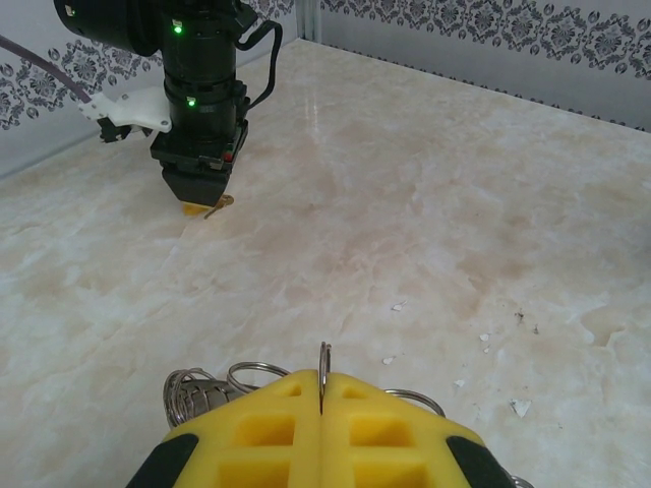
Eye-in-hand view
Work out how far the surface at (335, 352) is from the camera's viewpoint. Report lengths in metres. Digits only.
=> 0.318
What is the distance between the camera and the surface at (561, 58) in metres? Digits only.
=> 0.591
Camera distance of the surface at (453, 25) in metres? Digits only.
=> 0.665
